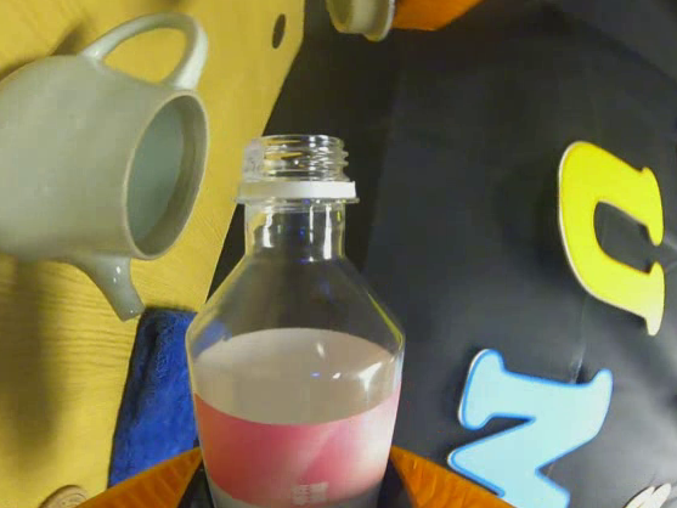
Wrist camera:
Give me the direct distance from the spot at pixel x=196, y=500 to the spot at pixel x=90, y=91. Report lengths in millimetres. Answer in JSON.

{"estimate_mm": 156}

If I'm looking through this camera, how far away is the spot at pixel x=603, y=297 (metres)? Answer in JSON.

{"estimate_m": 0.46}

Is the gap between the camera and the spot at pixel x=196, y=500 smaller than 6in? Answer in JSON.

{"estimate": true}

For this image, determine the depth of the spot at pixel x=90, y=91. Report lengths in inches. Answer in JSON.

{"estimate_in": 4}

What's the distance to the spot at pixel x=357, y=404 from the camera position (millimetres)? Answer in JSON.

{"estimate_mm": 88}

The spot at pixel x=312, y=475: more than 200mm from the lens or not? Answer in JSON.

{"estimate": false}

